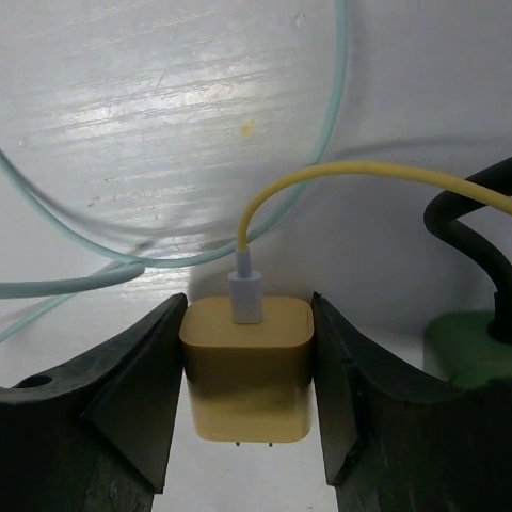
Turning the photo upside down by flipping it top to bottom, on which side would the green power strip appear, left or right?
Right.
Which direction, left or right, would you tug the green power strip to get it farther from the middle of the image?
Right.
